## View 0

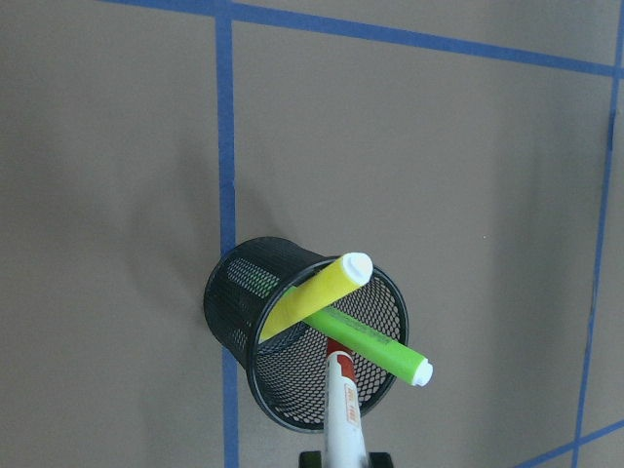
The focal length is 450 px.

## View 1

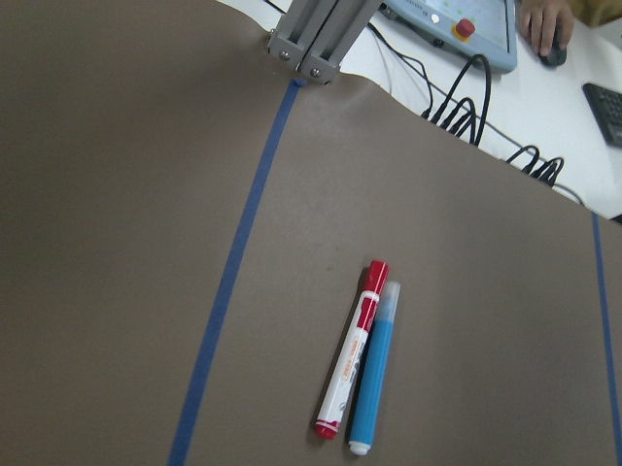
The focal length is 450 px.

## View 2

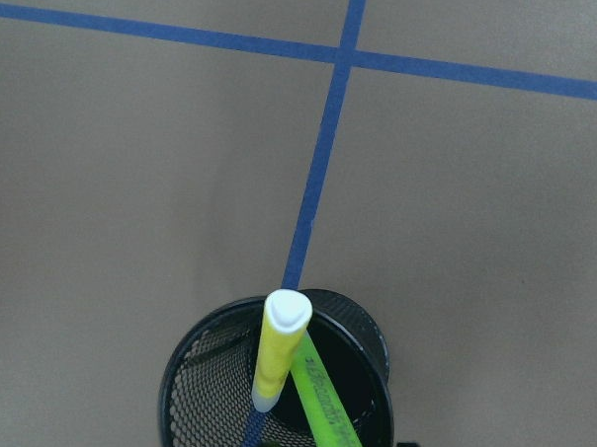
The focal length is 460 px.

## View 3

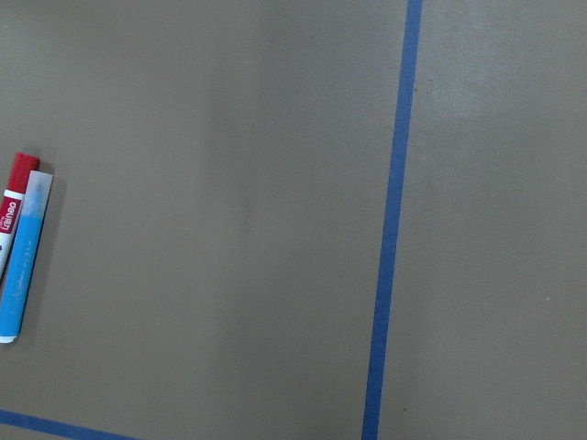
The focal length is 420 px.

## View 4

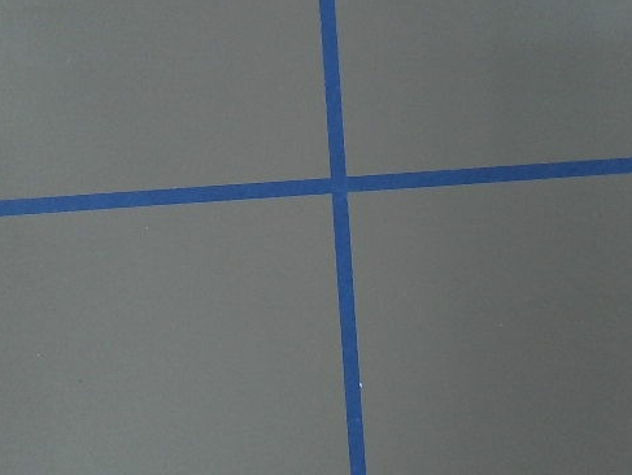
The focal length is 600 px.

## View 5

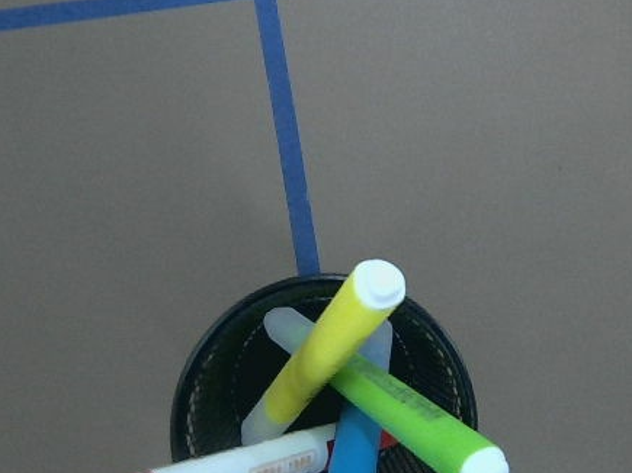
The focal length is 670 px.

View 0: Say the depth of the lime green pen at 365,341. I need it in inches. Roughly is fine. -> 9
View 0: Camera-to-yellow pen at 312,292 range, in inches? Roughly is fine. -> 8
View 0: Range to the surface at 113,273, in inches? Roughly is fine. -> 10
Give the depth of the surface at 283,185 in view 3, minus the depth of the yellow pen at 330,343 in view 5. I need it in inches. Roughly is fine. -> 4
